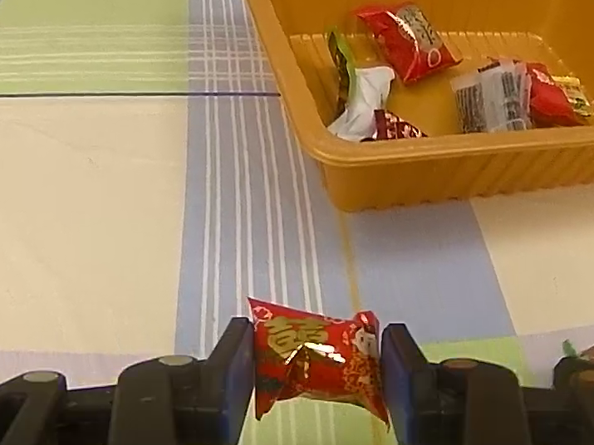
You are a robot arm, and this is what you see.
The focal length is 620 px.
**To remove the red candy at (413, 47) from the shot by discarding one half, right or left, which half goes?**
right

**If this photo were rotated 360 degrees, which side would the red candy at (413, 47) be on, right or left?**
right

